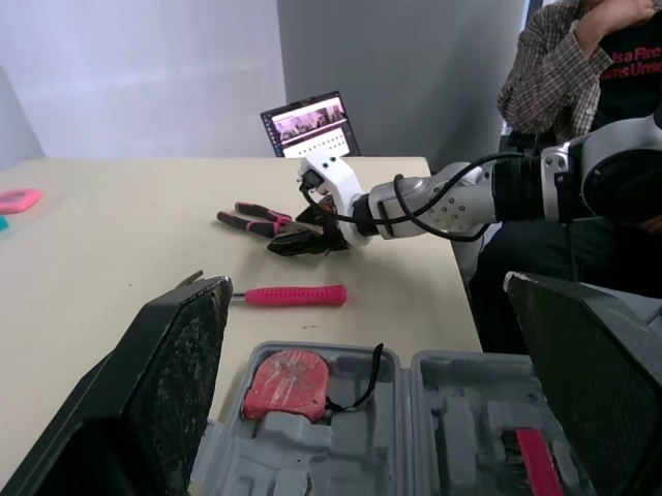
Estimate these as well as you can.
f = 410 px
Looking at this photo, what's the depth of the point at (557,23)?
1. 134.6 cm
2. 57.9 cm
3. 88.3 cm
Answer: 3
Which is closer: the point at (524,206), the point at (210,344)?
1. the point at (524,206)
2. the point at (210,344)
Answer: 2
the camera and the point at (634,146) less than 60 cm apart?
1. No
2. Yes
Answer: 2
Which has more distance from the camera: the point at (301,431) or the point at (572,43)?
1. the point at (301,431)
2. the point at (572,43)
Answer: 2
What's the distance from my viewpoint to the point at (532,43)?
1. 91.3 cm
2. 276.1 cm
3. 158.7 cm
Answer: 1
